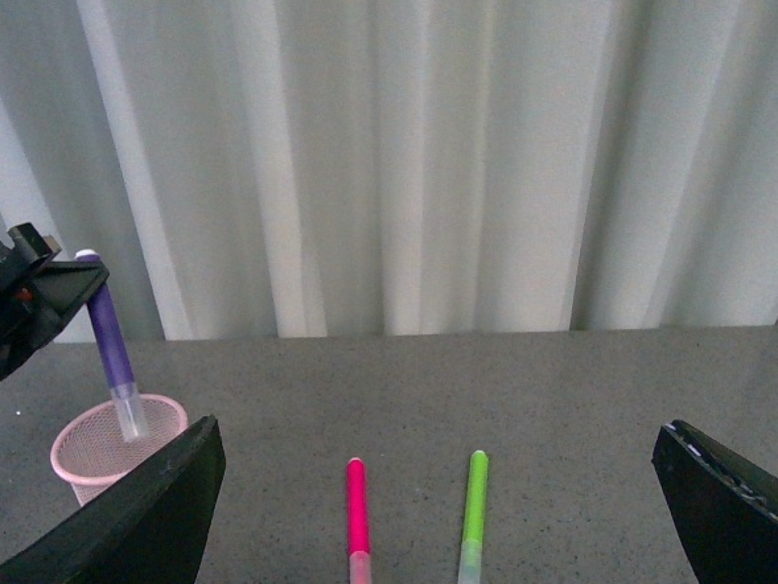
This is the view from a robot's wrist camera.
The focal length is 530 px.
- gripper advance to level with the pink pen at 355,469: 25.8 cm.
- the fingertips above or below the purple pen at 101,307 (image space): Below.
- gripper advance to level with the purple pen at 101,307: 21.9 cm.
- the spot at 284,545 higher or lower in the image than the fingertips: Lower.
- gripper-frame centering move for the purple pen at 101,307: 19.3 cm left, 9.4 cm down.
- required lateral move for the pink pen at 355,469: Left.
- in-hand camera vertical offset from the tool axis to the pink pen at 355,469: 27.9 cm down.
